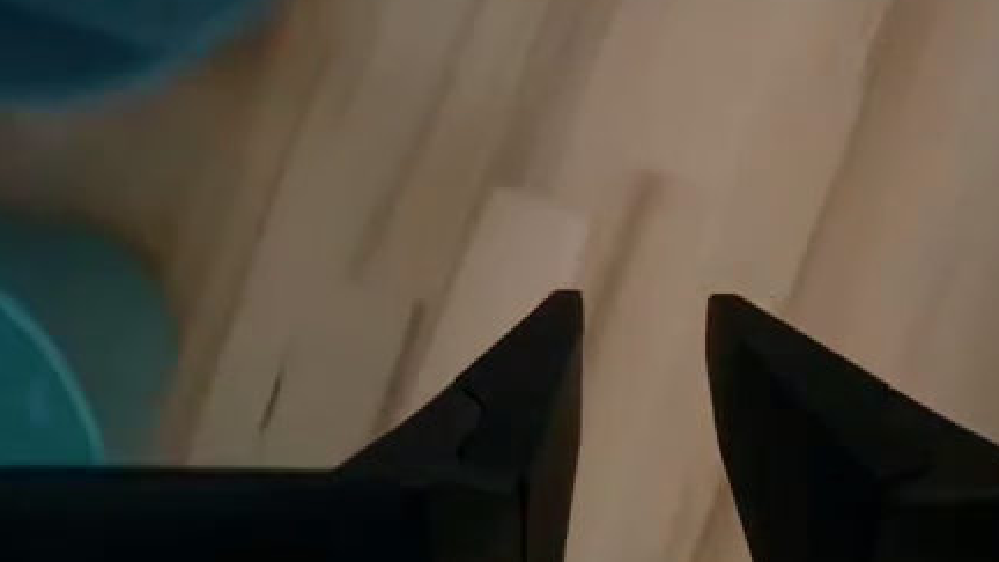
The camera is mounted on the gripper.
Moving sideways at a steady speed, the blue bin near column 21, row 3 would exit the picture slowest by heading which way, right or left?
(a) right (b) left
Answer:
a
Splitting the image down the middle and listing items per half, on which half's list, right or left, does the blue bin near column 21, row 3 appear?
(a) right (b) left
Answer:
b
